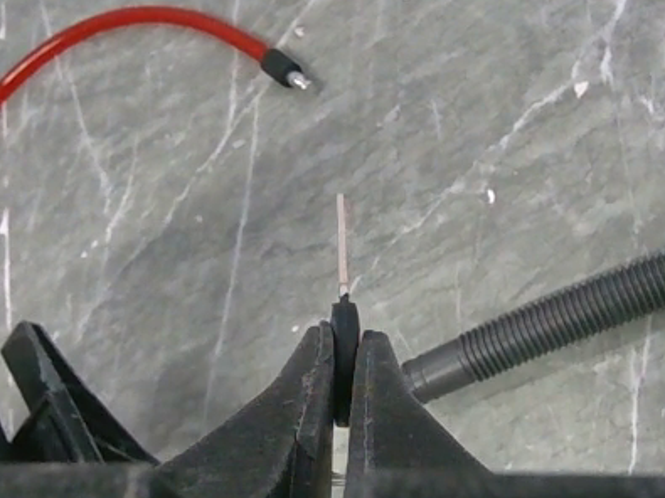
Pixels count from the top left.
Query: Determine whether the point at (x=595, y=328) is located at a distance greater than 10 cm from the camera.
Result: yes
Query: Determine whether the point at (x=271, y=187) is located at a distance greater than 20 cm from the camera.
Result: yes
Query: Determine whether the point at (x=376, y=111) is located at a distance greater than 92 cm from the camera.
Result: no
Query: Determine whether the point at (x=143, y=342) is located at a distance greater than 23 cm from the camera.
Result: yes
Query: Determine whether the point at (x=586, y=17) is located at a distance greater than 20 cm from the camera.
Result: yes
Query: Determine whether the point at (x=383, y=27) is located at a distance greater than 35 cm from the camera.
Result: yes
